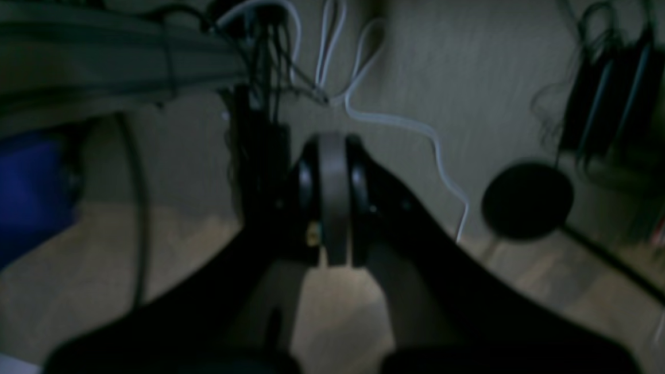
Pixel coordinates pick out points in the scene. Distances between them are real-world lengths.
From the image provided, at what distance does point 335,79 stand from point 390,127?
83 mm

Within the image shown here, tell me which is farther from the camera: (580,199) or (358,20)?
(580,199)

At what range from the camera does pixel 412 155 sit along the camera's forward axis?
14.72 inches

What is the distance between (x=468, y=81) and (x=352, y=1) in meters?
0.15

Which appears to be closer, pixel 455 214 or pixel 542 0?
pixel 542 0

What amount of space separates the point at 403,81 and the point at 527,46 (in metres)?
0.14

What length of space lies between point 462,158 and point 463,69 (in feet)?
0.33

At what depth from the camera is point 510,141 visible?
1.196 ft

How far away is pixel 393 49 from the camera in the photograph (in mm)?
328

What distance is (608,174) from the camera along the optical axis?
0.38 meters

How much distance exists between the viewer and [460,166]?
0.38 m

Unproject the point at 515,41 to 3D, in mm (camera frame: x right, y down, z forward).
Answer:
(196, -156, 324)

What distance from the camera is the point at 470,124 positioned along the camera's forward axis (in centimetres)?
35.7

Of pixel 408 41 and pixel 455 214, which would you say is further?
pixel 455 214

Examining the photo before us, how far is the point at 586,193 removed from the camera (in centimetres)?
38.9

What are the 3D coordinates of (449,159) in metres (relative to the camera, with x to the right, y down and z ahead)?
(0.142, -0.033, 0.373)

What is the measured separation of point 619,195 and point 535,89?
0.634ft

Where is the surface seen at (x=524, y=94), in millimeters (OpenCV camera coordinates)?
(218, -105, 345)

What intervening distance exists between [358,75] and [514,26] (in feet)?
0.56

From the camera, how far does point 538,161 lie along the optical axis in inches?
14.74

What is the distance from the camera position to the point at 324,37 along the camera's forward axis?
1.078 ft
